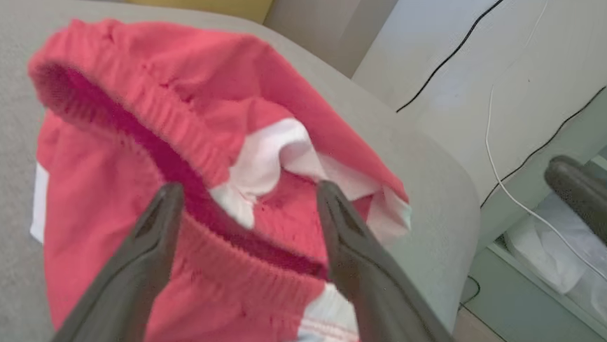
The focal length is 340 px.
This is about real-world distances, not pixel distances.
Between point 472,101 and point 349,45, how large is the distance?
1.147 ft

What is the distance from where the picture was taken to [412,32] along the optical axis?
0.95 metres

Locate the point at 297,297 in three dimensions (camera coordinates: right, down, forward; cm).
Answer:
(-0.2, 4.6, 12.6)

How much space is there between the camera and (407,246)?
0.992ft

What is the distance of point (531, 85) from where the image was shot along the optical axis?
0.88 meters

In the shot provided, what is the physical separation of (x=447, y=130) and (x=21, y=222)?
1006mm

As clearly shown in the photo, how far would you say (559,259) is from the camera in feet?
2.75

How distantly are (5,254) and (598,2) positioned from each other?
3.486ft

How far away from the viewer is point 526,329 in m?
0.89

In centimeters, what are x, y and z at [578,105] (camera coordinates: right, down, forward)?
(62.3, -15.0, 86.0)

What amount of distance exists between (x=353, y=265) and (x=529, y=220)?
36.51 inches

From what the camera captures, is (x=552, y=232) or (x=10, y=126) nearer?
(x=10, y=126)

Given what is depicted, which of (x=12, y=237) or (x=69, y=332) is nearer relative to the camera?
(x=69, y=332)

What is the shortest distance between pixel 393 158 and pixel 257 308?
13.56 inches

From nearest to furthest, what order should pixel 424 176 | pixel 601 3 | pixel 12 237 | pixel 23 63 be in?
pixel 12 237, pixel 23 63, pixel 424 176, pixel 601 3

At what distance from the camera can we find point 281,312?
0.13 meters

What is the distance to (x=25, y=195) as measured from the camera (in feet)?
0.47

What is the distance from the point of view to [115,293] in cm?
6.2

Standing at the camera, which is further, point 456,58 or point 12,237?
point 456,58

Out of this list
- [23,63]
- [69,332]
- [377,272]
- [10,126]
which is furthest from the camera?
[23,63]

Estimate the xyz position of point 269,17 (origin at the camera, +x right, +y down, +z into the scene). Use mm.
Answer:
(-84, -384, 844)

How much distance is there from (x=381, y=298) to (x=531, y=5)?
988 mm

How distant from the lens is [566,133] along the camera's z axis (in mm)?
858
